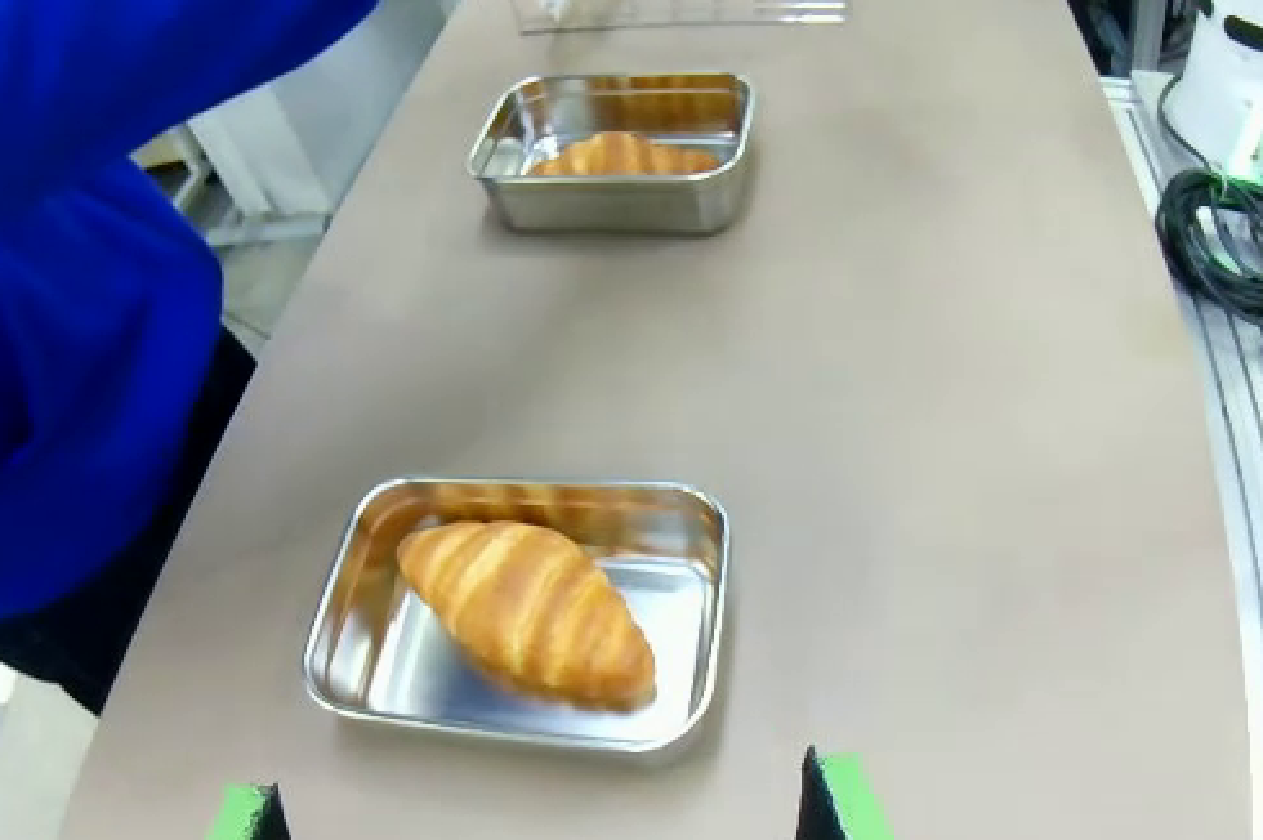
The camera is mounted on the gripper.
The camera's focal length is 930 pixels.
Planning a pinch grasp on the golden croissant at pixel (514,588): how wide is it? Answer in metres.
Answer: 0.072 metres
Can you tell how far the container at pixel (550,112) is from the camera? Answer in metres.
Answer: 0.656 metres
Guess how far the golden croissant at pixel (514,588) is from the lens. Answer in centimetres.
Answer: 42.2 centimetres
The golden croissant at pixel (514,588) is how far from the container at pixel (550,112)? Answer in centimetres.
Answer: 41.1 centimetres
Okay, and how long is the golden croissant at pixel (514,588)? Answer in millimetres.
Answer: 115 millimetres
